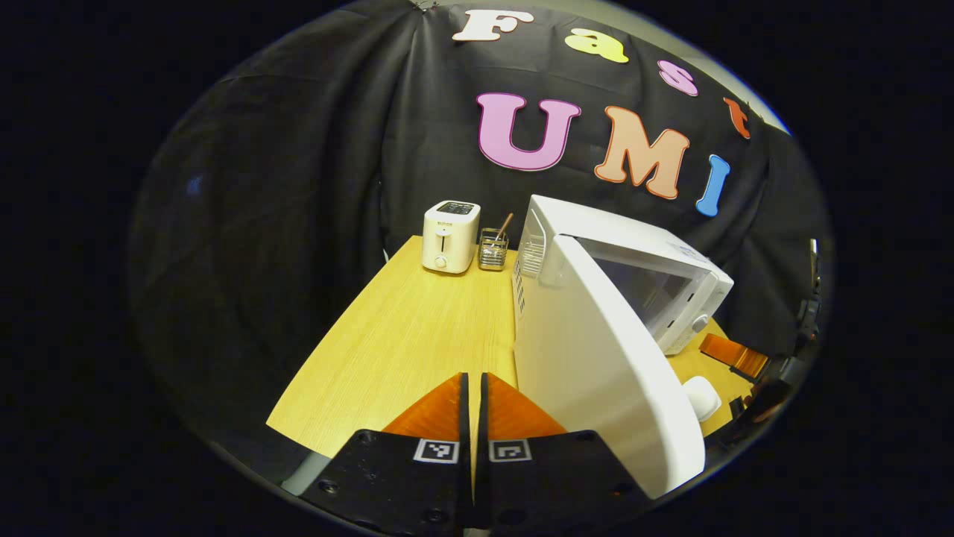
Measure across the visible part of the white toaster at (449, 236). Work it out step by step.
Physical size ~ 12.5 cm
Opposite edges: (423, 233), (475, 239)
Size in the image = sqrt((475 - 423)**2 + (239 - 233)**2) = 52 px
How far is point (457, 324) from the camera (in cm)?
43.2
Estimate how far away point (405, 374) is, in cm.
31.3
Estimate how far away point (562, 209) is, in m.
0.403
